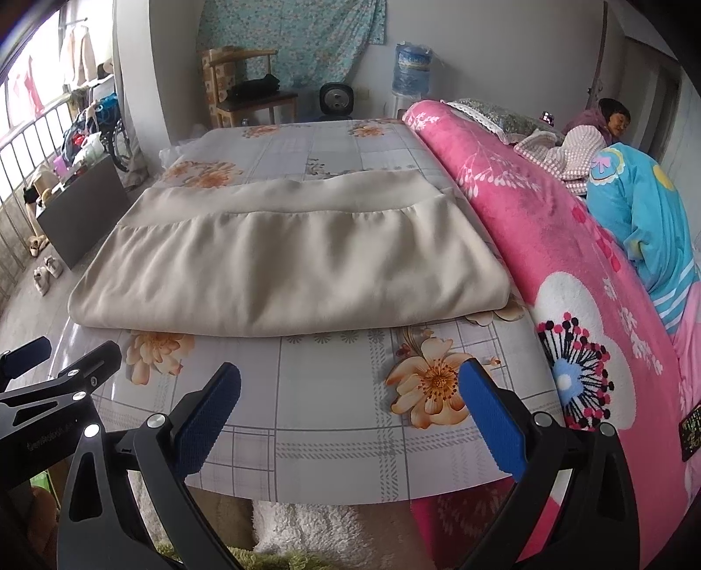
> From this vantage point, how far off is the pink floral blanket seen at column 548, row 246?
About 28 cm.
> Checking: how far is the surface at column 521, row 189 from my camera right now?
About 37 cm.
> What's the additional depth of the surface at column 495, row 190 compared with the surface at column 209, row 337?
About 14 cm.
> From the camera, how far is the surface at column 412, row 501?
About 16 cm.
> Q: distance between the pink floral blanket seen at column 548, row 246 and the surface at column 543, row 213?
About 10 cm.
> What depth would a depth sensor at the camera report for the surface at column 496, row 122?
About 55 cm.
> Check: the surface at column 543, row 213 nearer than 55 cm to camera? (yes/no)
Yes.
